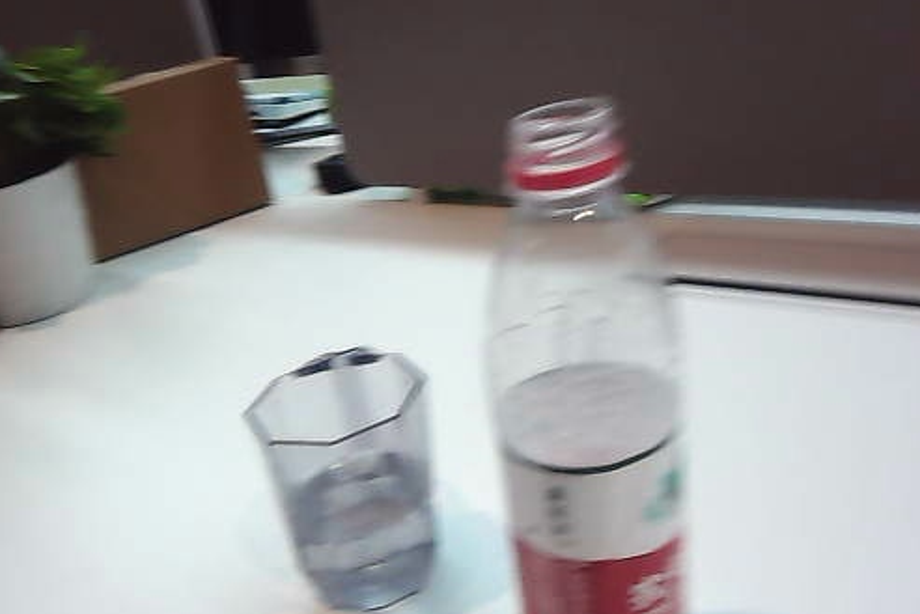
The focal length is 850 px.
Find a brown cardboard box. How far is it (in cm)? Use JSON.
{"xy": [181, 148], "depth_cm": 101.6}
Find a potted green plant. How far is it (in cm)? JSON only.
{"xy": [8, 170], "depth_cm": 84.9}
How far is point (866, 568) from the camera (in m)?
0.378
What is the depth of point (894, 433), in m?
0.454
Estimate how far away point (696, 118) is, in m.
0.718
